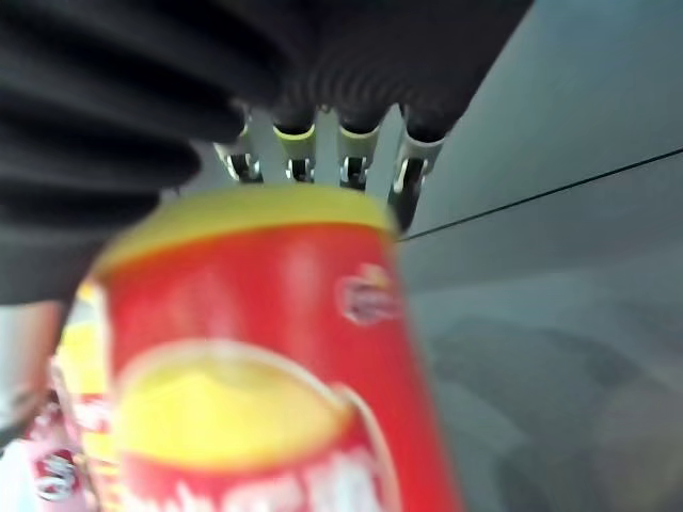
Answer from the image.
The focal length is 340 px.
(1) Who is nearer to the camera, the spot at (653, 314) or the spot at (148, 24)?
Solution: The spot at (148, 24).
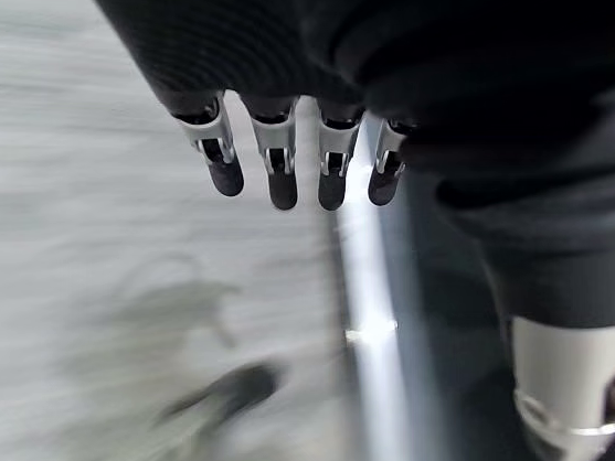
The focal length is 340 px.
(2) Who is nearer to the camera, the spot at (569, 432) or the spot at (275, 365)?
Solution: The spot at (569, 432).
